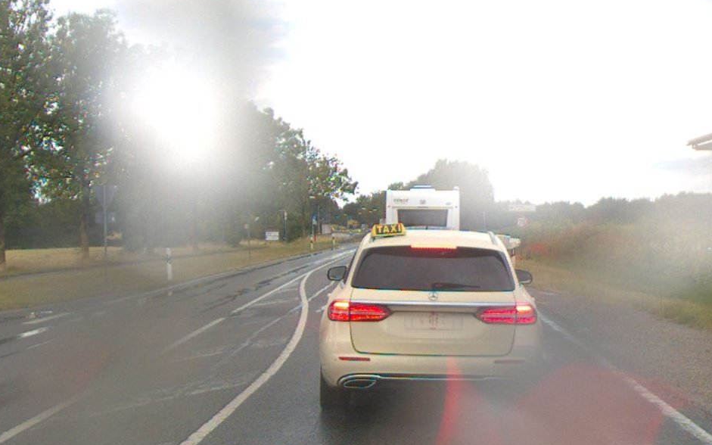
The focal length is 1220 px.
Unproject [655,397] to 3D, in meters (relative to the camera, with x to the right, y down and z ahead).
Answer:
(2.71, 1.51, 10.88)

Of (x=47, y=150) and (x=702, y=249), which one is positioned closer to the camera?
(x=702, y=249)

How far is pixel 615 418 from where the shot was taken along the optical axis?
380 inches

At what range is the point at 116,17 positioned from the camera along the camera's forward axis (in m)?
64.6

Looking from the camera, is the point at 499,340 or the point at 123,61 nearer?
the point at 499,340

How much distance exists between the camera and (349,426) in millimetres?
9185

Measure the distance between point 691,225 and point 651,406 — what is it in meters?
27.3

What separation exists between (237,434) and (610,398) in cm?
361

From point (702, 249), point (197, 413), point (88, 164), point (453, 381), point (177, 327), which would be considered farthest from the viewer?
point (88, 164)

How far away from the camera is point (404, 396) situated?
9144 millimetres

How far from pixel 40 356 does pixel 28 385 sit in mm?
3459

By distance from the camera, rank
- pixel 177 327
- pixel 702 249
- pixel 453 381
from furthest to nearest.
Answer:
pixel 702 249, pixel 177 327, pixel 453 381

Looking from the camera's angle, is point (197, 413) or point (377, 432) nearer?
point (377, 432)

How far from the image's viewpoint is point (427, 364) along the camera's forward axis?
9129 millimetres

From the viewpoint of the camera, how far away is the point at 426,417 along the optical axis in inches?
364

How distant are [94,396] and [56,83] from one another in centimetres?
4450

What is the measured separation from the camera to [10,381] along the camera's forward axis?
1230cm

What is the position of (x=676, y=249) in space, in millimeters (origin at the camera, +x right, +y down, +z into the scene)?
(9858, 800, 37091)

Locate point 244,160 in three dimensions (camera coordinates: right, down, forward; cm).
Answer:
(-714, -381, 7949)

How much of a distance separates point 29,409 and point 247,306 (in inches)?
518

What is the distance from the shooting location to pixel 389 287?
9.19m

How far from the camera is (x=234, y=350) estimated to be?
15.5m

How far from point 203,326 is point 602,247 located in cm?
3476
